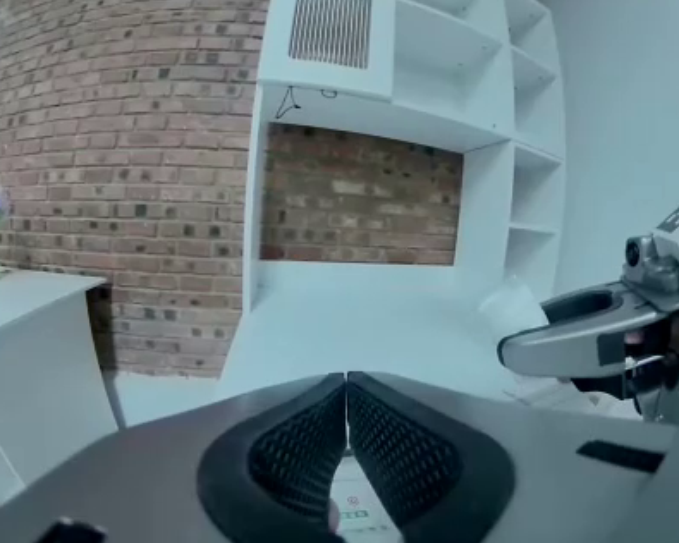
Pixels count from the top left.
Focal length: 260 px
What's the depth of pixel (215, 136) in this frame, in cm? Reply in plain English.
Pixel (215, 136) lies at roughly 72.0 centimeters from the camera.
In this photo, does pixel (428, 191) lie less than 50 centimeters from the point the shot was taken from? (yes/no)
No
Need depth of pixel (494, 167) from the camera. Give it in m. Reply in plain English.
In camera coordinates, pixel (494, 167) has a depth of 0.706 meters.
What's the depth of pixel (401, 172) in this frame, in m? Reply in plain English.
The depth of pixel (401, 172) is 0.883 meters.
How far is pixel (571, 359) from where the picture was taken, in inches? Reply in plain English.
Seen from the camera, pixel (571, 359) lies at a depth of 4.3 inches.
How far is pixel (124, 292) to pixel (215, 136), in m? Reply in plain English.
The direct distance between pixel (124, 292) and pixel (215, 136) works out to 0.622 meters.
